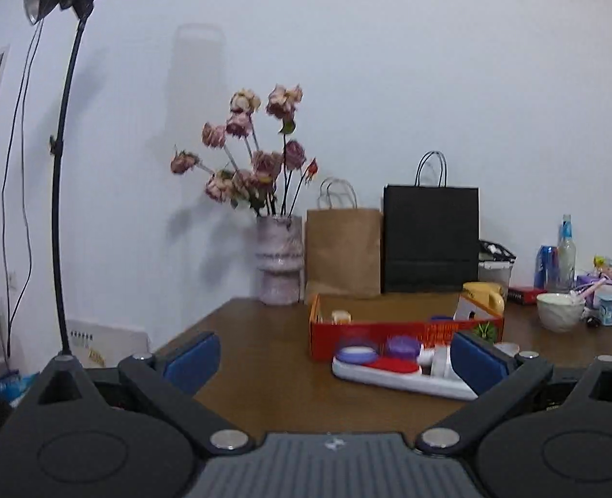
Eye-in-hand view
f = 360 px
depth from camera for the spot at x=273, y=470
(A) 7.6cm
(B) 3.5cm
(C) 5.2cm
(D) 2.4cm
(C)
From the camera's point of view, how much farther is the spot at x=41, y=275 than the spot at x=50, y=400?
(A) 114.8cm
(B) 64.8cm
(A)
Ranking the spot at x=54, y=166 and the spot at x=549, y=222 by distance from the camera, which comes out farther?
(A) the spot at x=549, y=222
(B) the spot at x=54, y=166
(A)
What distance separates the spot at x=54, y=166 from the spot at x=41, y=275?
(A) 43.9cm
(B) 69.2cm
(B)
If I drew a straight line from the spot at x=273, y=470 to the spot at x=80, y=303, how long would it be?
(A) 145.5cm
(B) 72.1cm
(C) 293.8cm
(A)
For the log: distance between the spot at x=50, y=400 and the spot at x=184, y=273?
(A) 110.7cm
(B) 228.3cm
(A)
